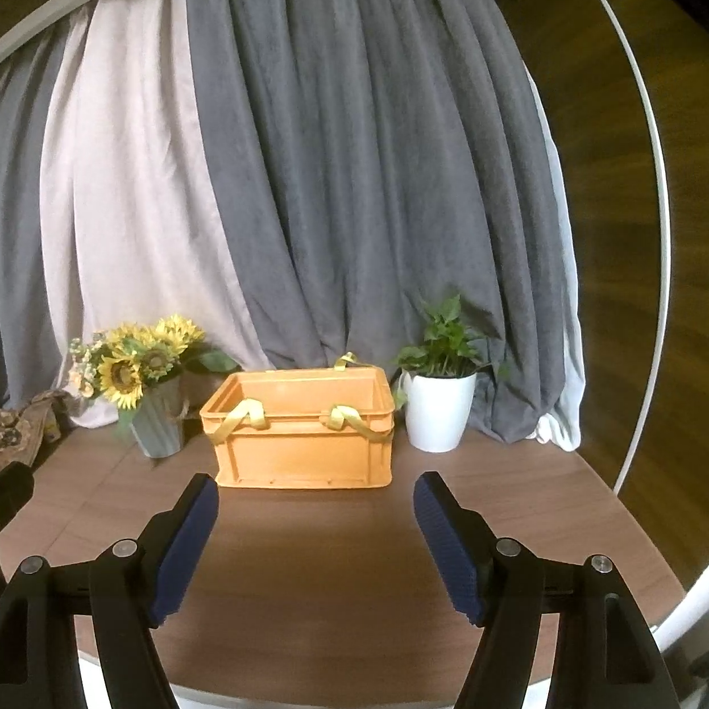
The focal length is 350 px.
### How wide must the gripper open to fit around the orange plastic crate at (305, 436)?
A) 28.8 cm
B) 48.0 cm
A

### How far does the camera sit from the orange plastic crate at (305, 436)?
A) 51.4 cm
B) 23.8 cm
A

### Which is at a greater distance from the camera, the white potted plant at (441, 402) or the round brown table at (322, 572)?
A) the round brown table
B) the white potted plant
B

